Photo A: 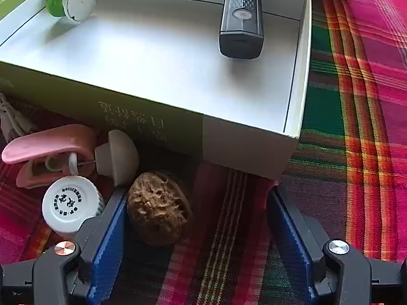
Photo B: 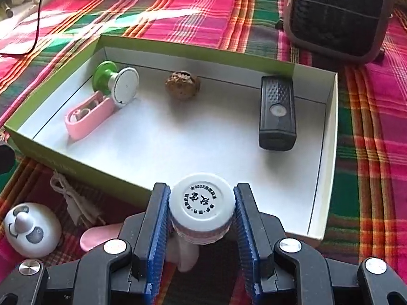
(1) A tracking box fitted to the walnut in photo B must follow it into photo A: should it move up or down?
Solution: down
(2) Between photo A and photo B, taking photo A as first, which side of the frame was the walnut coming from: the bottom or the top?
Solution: the bottom
